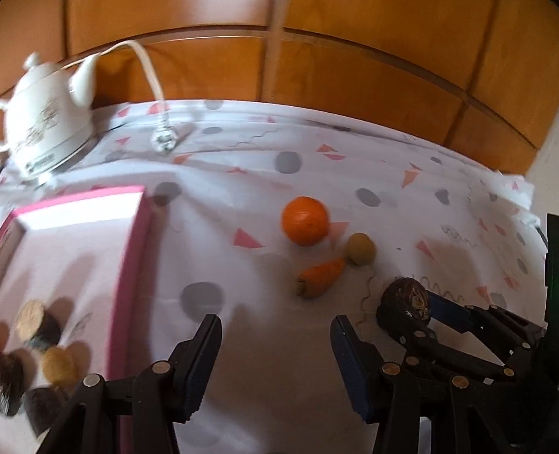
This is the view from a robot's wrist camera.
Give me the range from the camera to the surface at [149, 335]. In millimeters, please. 127 mm.
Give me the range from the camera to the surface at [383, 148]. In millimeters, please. 369 mm.
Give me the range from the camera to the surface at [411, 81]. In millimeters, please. 340 mm.
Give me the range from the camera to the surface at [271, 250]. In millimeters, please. 194 mm.
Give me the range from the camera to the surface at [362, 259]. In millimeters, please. 194 mm.
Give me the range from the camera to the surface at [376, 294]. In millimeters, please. 182 mm.
